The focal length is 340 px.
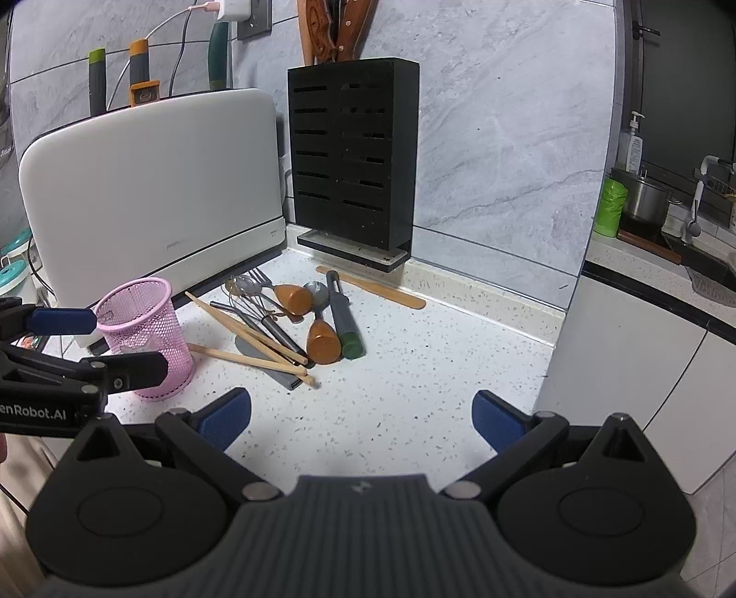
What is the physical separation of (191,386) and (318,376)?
0.133 metres

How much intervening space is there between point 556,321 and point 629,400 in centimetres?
75.9

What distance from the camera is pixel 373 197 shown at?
1.241 ft

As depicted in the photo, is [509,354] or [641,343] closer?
[509,354]

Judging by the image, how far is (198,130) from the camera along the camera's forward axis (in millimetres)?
362

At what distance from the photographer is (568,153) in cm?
26.9

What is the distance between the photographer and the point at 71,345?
356 millimetres

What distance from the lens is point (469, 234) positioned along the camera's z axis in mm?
386

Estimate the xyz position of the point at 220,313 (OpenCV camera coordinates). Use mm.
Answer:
(-179, 5, 412)

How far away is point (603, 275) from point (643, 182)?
1.105 ft

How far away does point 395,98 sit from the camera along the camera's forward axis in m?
0.304

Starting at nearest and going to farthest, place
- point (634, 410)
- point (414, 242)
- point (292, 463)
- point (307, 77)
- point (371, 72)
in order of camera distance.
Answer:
1. point (292, 463)
2. point (371, 72)
3. point (307, 77)
4. point (414, 242)
5. point (634, 410)

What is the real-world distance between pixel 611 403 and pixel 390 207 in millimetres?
936

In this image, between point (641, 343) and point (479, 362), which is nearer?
point (479, 362)

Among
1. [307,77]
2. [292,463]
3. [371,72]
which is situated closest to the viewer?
[292,463]

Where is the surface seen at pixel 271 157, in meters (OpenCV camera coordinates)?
(-0.137, -0.231, 0.476)

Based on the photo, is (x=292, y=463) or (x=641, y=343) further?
(x=641, y=343)

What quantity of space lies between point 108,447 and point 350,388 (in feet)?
0.863

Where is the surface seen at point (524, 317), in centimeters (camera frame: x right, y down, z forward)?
(18.8, 0.9, 37.1)

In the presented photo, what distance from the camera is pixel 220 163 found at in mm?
410

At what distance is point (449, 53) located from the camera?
28.6 centimetres

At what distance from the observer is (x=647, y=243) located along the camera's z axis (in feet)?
2.106

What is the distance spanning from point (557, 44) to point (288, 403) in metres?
0.433
